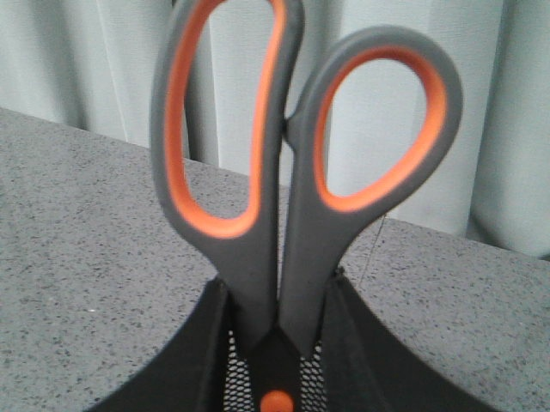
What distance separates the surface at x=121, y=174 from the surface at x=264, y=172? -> 35.1 centimeters
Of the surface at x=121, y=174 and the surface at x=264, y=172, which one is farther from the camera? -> the surface at x=121, y=174
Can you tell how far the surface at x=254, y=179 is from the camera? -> 10.0 centimeters
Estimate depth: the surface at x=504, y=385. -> 25.0 centimeters
